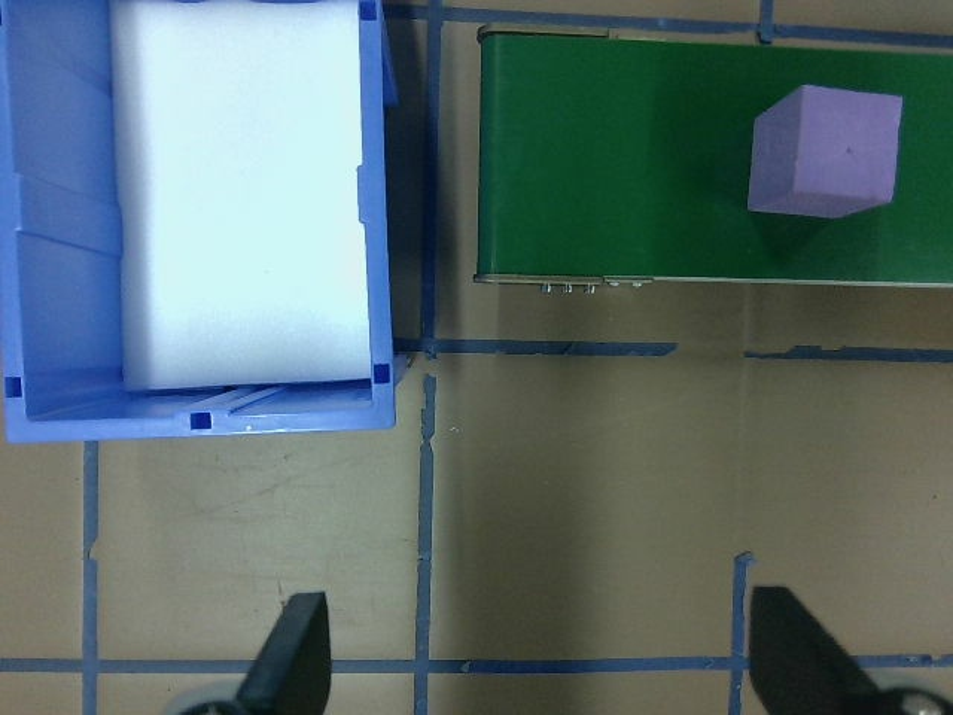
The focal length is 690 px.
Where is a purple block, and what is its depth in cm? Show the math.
Pixel: (825, 142)
Edge pixels: (819, 217), (830, 88)
Size in the image = sqrt((830 - 819)**2 + (217 - 88)**2) = 129 px
True size ~ 7.4 cm
Distance = focal length * true size / size in the image = 690 * 7.4 / 129 = 39.6 cm
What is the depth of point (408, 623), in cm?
50.6
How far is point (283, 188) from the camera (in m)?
0.452
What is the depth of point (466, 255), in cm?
49.6
